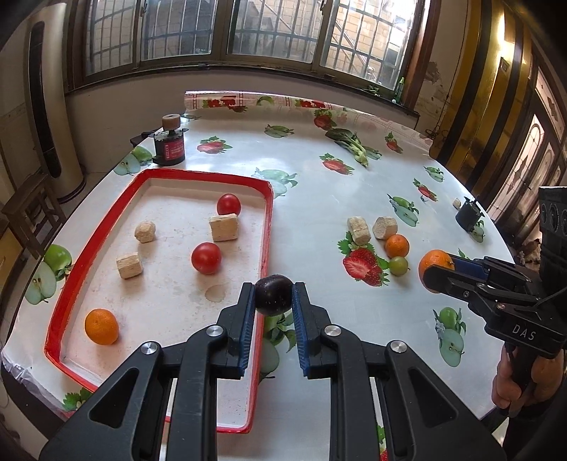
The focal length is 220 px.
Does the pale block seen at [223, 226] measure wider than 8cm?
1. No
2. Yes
1
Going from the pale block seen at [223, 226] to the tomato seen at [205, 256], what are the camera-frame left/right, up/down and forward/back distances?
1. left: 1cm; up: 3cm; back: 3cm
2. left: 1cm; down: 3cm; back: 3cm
2
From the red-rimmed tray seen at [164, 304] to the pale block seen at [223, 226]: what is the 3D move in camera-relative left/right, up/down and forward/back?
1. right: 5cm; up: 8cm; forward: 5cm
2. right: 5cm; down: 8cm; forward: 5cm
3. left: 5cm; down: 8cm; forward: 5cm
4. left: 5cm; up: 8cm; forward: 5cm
1
